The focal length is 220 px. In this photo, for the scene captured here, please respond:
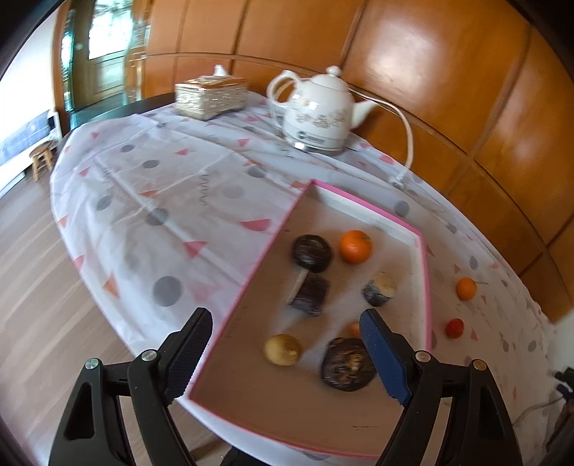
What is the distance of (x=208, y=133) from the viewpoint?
15.94 inches

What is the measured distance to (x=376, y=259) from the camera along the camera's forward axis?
274 mm

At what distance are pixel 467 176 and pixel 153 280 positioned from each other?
658 millimetres

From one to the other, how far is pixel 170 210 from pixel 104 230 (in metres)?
0.096

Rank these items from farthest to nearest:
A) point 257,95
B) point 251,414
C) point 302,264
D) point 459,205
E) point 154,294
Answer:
point 257,95, point 459,205, point 302,264, point 154,294, point 251,414

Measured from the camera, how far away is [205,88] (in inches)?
15.37

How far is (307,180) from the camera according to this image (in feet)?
1.175

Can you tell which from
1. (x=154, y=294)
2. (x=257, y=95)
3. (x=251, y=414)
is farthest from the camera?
(x=257, y=95)

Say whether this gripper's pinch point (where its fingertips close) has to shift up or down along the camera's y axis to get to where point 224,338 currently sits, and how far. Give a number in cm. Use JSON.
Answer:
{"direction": "down", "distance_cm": 3.7}

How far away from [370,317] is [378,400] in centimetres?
13.2

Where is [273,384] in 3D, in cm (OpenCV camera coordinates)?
(-1.0, 11.1, 15.5)

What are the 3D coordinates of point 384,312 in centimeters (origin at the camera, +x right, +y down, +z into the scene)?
(11.2, 7.2, 22.4)

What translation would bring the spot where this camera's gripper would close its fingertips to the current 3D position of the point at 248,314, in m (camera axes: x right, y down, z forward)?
(-0.032, 0.024, 0.059)

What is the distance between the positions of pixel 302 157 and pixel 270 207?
0.542 ft

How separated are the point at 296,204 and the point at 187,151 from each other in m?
0.244

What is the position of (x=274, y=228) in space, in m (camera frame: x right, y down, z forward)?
(-0.013, -0.025, 0.270)

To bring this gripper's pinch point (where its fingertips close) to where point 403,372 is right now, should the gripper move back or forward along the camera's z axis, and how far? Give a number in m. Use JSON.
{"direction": "back", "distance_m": 0.069}

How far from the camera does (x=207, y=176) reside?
308 millimetres

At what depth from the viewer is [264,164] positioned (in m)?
0.359

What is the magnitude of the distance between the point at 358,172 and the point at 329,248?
23.3 cm

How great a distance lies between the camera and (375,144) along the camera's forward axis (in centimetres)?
49.6

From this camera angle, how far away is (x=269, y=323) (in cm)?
18.9

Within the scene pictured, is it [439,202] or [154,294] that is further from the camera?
[439,202]

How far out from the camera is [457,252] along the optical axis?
360 mm

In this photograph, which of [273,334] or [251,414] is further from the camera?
[273,334]

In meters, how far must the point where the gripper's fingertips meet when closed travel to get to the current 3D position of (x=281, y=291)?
0.083

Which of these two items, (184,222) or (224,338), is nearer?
(224,338)
